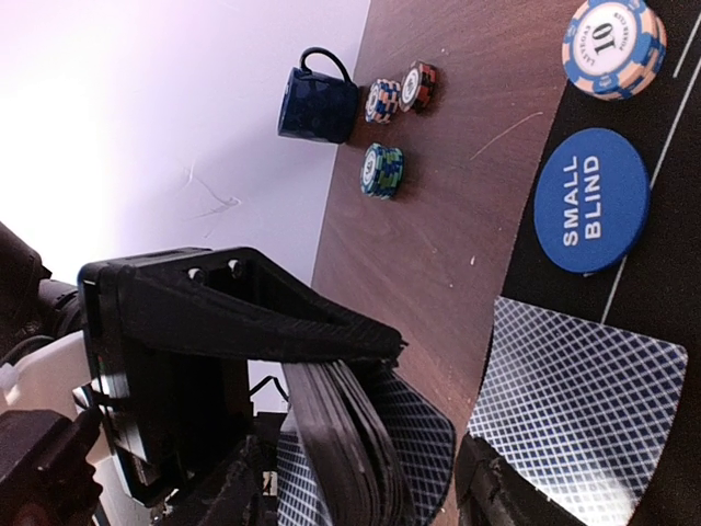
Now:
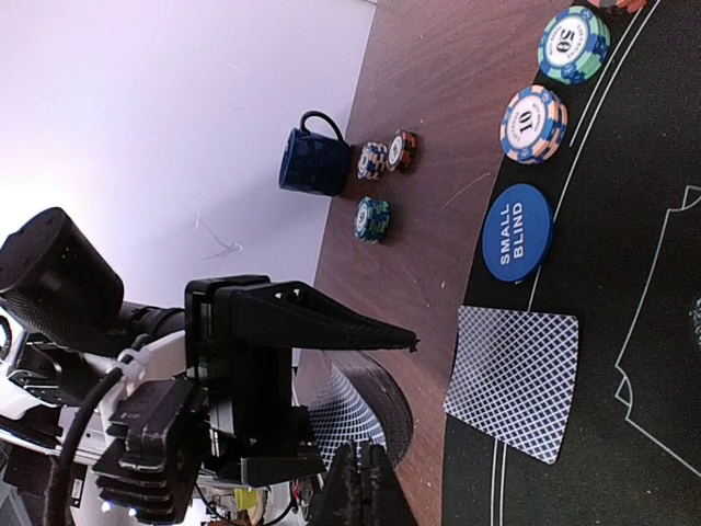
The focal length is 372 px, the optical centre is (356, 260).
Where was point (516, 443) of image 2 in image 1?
[566, 502]
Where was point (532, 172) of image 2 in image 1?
[615, 112]
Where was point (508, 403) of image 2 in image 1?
[561, 447]
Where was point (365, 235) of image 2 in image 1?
[373, 189]
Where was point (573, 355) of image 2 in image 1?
[671, 403]
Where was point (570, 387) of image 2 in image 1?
[658, 447]
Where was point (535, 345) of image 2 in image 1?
[611, 376]
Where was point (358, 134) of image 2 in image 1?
[368, 72]
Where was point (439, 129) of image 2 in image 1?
[467, 58]
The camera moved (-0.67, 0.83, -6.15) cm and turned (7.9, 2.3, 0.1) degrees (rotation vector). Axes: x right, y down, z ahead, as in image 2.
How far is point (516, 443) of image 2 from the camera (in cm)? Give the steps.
In image 1: (566, 502)
Lens distortion: too large to triangulate
Depth ~ 14.2 cm
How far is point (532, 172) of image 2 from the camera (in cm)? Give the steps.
In image 1: (615, 112)
Lens distortion: too large to triangulate
Depth ~ 16.7 cm
